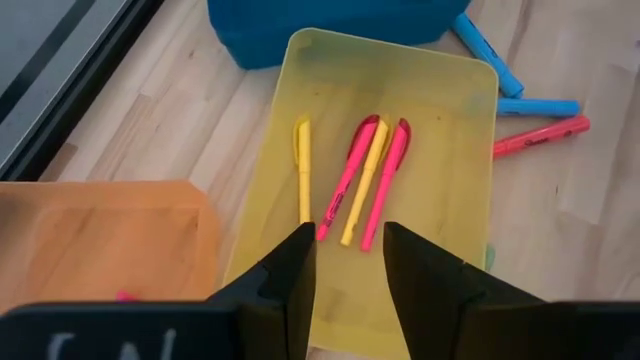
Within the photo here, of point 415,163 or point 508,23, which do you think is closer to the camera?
point 415,163

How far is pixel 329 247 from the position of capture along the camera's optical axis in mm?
304

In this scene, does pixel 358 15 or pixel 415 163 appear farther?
pixel 415 163

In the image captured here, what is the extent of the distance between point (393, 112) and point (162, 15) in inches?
11.24

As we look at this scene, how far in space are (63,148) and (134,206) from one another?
0.339ft

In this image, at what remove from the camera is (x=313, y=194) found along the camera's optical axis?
317 mm

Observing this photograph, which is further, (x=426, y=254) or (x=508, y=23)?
(x=508, y=23)

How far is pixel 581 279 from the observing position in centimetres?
30.2

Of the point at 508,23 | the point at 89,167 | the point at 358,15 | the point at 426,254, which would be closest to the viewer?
the point at 426,254

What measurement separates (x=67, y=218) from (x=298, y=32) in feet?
0.907

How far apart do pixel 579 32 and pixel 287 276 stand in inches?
18.81

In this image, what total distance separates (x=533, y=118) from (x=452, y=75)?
0.386ft

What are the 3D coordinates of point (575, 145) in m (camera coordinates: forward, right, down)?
(0.337, 0.266, -0.040)

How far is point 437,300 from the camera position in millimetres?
67

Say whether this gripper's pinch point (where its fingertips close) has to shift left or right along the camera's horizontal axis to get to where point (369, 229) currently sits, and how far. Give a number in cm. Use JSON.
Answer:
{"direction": "right", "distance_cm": 3.3}

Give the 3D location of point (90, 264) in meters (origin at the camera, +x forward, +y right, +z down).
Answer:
(0.295, -0.213, 0.075)

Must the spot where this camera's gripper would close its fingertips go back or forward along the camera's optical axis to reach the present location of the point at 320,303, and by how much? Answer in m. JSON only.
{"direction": "forward", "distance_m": 0.182}

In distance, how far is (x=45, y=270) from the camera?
291mm

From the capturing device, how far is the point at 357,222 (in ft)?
1.006

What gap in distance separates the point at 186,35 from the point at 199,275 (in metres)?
0.263

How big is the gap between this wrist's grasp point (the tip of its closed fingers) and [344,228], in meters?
0.200

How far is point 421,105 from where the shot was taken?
13.52 inches

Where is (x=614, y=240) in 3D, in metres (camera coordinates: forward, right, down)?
(0.313, 0.285, 0.056)

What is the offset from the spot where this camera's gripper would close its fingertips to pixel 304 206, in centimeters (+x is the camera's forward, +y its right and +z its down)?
(19.8, -2.7, 0.3)

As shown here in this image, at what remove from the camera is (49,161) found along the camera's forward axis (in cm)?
32.0

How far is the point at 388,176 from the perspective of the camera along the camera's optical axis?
0.313 m

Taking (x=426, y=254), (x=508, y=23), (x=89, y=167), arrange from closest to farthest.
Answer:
1. (x=426, y=254)
2. (x=89, y=167)
3. (x=508, y=23)
